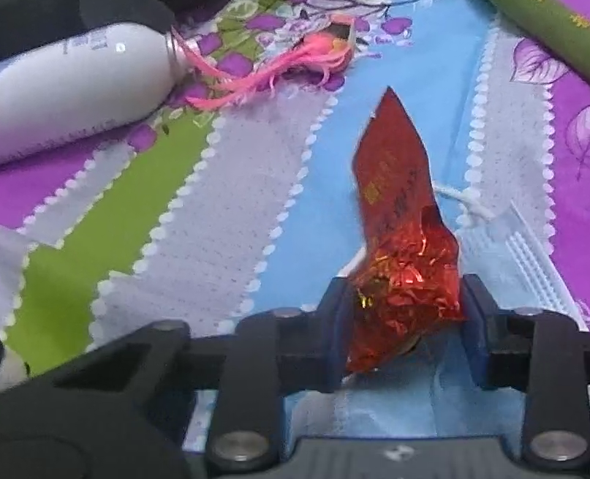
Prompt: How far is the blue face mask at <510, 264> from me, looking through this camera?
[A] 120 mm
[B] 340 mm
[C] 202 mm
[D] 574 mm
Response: [C] 202 mm

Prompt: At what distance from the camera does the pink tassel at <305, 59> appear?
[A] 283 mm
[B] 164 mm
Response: [A] 283 mm

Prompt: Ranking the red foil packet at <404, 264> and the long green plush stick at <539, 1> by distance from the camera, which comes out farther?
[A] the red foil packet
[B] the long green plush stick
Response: [B] the long green plush stick

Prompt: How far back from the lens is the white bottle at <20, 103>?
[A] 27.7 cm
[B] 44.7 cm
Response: [A] 27.7 cm

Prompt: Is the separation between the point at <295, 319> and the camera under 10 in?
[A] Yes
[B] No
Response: [A] Yes

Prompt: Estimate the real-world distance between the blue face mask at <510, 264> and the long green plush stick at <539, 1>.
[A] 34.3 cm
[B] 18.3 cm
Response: [B] 18.3 cm

